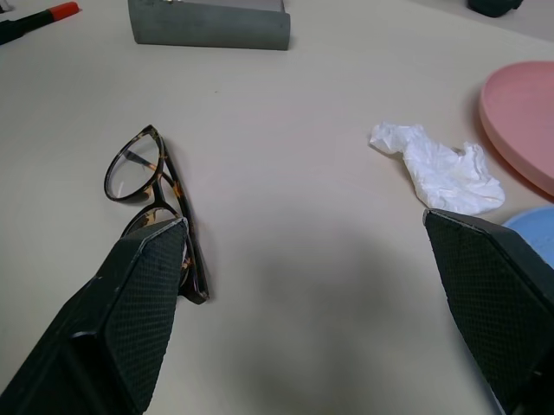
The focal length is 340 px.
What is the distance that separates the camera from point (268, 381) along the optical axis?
14.5cm

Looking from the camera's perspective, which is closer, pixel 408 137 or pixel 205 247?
pixel 205 247

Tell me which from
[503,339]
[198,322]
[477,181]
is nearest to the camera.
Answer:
[503,339]

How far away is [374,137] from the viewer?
0.844ft

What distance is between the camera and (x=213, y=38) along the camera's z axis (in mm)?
337

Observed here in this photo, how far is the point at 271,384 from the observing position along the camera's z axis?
14.4cm

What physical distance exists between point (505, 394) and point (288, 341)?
10.5 centimetres

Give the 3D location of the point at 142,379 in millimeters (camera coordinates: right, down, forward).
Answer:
(-27, 35, 68)

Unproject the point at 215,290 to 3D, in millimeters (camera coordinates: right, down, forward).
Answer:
(-31, 44, 178)

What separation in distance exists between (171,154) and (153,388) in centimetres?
19.0

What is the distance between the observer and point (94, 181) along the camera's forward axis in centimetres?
21.9

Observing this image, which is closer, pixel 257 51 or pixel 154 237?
pixel 154 237

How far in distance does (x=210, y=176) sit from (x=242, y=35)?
0.185 m

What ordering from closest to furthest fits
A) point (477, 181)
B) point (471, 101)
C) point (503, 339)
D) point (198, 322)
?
point (503, 339)
point (198, 322)
point (477, 181)
point (471, 101)

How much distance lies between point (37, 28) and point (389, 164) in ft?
1.227

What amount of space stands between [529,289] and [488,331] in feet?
0.051

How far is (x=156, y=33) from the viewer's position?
0.330m

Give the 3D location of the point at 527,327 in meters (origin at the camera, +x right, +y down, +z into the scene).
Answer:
(0.045, 0.022, 0.060)

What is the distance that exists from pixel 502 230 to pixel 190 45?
0.342m

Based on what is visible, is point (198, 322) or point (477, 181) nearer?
point (198, 322)

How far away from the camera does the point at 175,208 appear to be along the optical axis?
0.211 metres

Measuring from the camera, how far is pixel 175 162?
0.773 feet

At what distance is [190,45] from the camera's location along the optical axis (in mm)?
341
